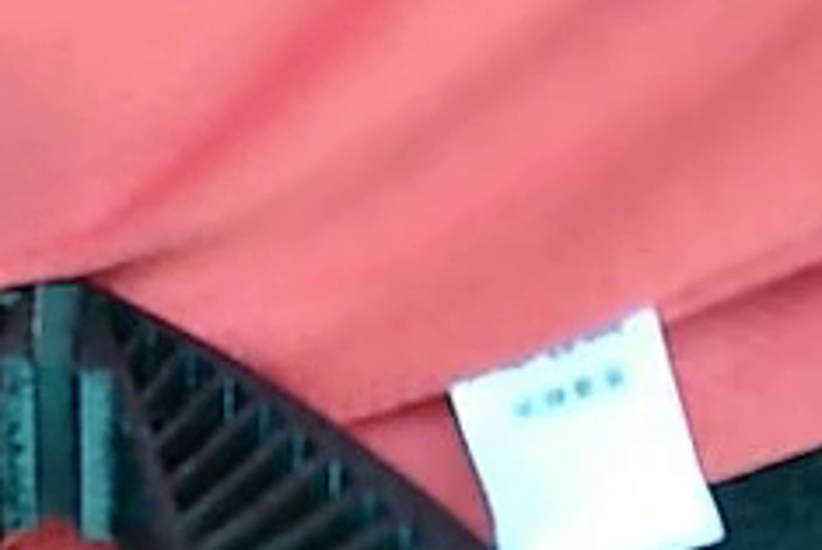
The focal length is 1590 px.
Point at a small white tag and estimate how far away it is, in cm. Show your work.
Position in the image: (575, 432)
Opposite edges: (483, 488), (683, 425)
Size in the image = sqrt((683 - 483)^2 + (488 - 425)^2) = 210 px
Real size ≈ 1.9 cm
Distance from the camera = focal length * real size / size in the image = 1590 * 1.9 / 210 = 14.4 cm
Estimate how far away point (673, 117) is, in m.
0.137
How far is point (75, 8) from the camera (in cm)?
12.5
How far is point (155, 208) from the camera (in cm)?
13.0
